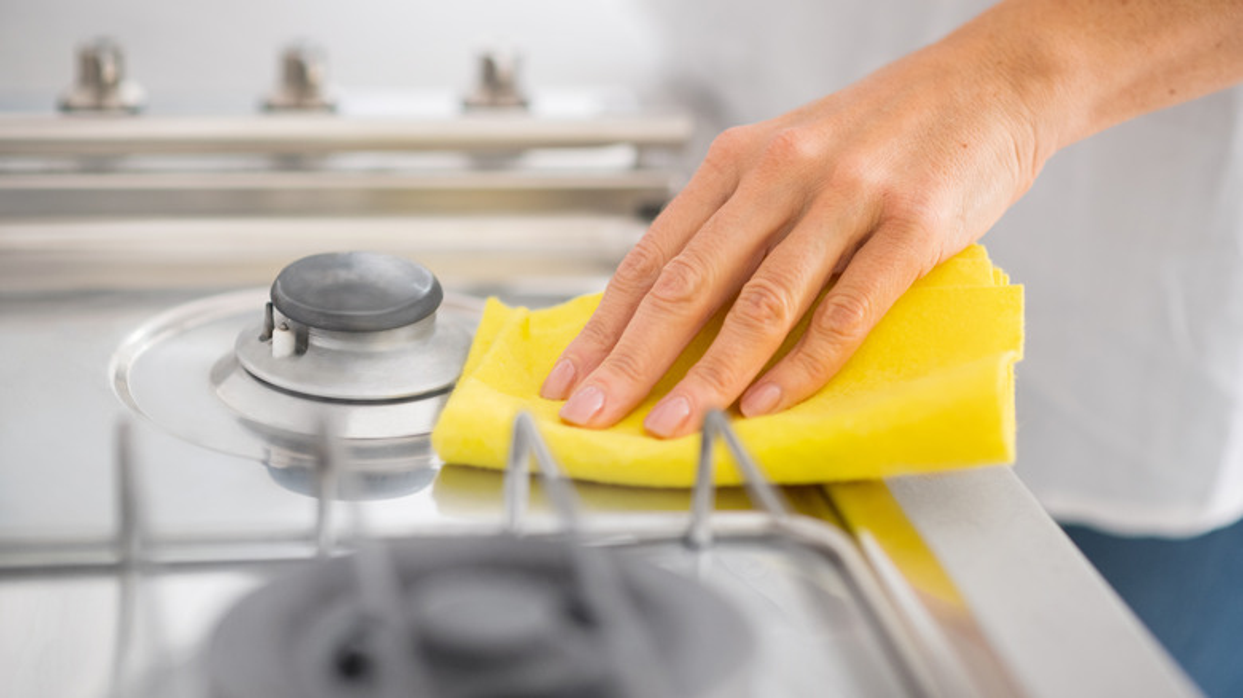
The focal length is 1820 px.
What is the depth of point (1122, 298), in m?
0.831
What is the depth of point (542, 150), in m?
0.816
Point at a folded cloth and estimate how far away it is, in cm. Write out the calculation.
Position in the image: (810, 442)
Edges: (437, 423), (1011, 375)
Span in pixels = √((1011 - 437)² + (423 - 375)²) = 576 px
Actual span ≈ 17.5 cm
Depth = focal length · actual span / span in pixels = 1820 · 17.5 / 576 = 55.3 cm
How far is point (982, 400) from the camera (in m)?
0.535
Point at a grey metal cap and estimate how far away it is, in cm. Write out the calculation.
Position in the image: (356, 292)
Edges: (273, 290), (443, 294)
Span in pixels = √((443 - 273)² + (294 - 290)²) = 170 px
Actual span ≈ 5.7 cm
Depth = focal length · actual span / span in pixels = 1820 · 5.7 / 170 = 61.0 cm
